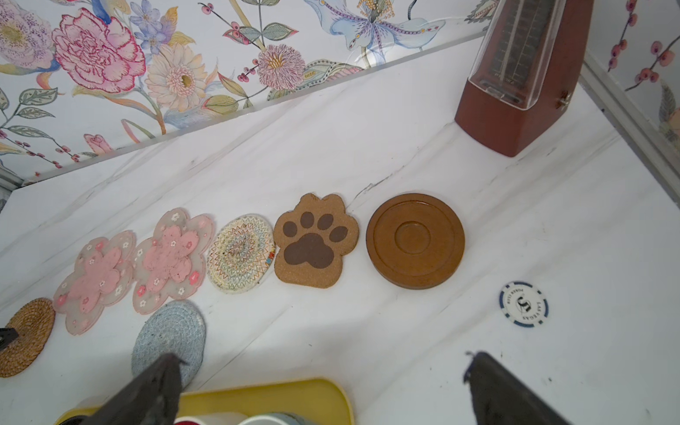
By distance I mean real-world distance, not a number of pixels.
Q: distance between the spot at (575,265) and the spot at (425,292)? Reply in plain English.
The actual distance between the spot at (575,265) and the spot at (425,292) is close to 143 millimeters.
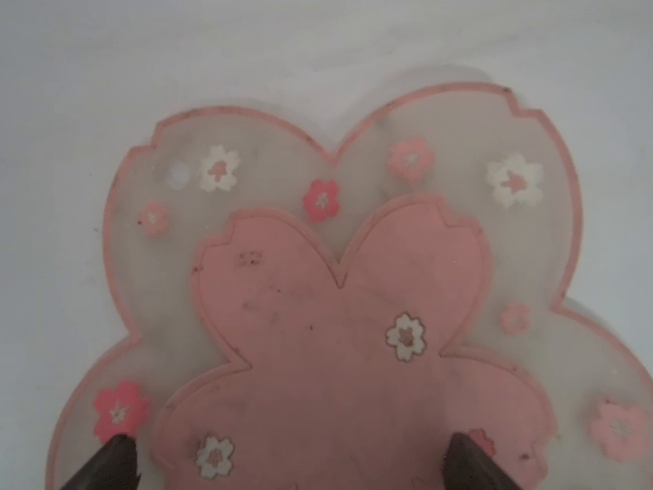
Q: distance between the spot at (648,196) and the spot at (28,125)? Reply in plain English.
The actual distance between the spot at (648,196) and the spot at (28,125) is close to 164 millimeters.
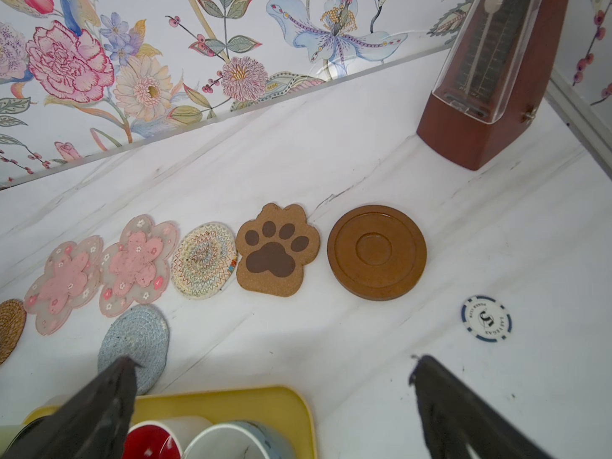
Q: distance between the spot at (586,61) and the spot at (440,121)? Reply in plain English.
The actual distance between the spot at (586,61) and the spot at (440,121) is close to 240 millimeters.
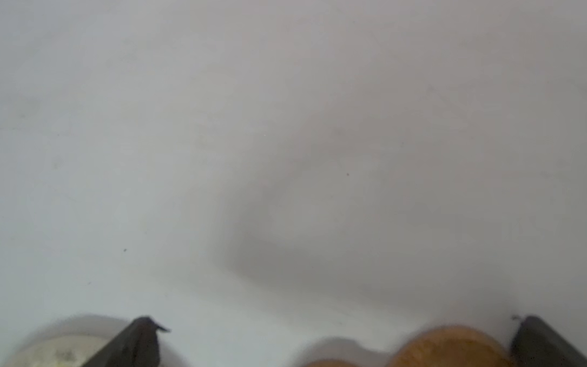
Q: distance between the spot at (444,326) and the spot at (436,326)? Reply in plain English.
The actual distance between the spot at (444,326) and the spot at (436,326) is close to 2 millimeters.
